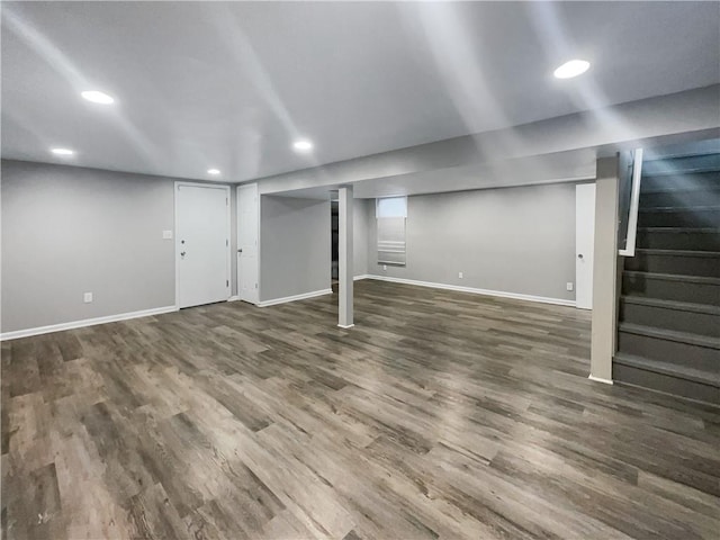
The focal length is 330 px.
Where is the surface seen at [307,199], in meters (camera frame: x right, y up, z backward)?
(-1.05, 1.41, -6.57)

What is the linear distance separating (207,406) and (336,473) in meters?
1.30

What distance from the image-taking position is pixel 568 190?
18.5 feet

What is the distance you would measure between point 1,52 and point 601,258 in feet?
14.0

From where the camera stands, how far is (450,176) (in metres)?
4.10

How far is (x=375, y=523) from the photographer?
1.55 metres

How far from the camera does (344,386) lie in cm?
293

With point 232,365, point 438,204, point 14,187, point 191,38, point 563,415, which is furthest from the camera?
point 438,204

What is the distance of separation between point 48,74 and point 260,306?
439 cm

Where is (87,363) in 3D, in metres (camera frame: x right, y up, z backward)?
(-2.89, -0.99, -3.46)

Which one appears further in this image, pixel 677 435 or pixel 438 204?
pixel 438 204

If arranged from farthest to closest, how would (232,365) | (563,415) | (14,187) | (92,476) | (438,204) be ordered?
1. (438,204)
2. (14,187)
3. (232,365)
4. (563,415)
5. (92,476)

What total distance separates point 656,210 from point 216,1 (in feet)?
16.1

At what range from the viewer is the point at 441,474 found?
1.86 m

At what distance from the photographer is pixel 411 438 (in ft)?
7.20

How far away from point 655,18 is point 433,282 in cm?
639

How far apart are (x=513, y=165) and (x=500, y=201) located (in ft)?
11.2

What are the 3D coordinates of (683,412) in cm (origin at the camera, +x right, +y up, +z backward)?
(242, -107, -245)

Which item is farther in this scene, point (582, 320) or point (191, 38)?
point (582, 320)

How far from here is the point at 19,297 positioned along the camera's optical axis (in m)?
4.28

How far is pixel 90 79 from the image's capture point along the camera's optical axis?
6.52 feet

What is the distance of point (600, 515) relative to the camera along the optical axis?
5.18ft
